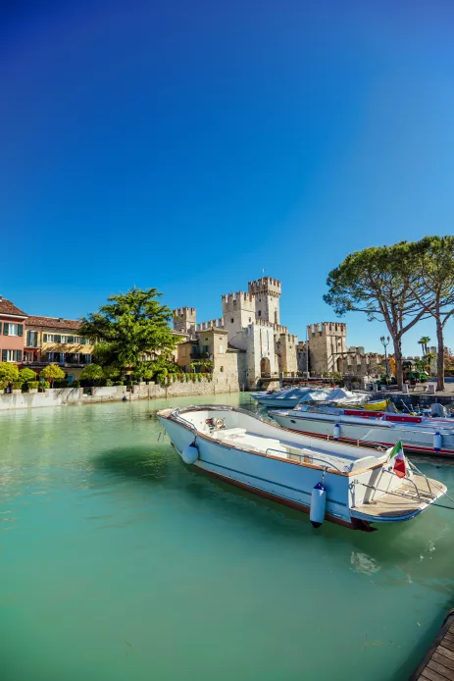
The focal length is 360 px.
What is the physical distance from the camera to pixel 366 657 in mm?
3680

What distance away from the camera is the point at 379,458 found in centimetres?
720

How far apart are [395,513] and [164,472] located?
255 inches

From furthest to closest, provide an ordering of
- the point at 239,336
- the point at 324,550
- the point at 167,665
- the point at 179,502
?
the point at 239,336 > the point at 179,502 > the point at 324,550 > the point at 167,665

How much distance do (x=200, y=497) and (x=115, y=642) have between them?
4.38 meters

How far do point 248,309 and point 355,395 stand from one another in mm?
41830

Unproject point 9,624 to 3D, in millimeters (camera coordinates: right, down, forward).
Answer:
(-2615, 3411, 4289)

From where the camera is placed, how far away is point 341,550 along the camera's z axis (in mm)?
5910

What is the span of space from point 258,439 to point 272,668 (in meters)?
6.63

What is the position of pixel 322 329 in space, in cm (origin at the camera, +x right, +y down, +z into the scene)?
(1687, -200, 6331)

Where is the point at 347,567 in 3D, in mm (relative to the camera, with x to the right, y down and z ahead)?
(1817, 3420, 5379)

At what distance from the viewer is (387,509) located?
6.10m

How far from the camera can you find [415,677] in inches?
116

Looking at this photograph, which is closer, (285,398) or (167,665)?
(167,665)

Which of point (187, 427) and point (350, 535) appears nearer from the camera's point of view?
point (350, 535)

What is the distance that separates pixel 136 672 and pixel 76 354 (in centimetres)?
4050

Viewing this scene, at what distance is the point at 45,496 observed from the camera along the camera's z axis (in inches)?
332

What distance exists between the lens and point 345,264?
25.8 metres

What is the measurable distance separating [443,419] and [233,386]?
4137 centimetres

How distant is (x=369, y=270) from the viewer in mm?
24875

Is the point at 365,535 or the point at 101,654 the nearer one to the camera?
the point at 101,654

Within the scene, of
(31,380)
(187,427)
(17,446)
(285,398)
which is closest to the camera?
(187,427)

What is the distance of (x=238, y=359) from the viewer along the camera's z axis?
5584 cm
